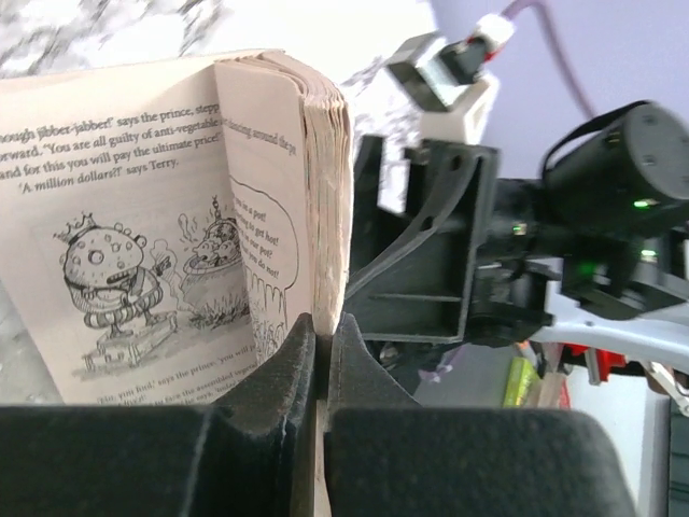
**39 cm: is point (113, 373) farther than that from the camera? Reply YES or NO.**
NO

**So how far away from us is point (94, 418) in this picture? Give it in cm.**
3.4

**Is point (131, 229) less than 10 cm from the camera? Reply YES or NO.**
NO

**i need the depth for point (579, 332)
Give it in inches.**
16.8

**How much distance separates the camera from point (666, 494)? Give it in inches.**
82.3

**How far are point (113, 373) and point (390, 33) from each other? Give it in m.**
0.466

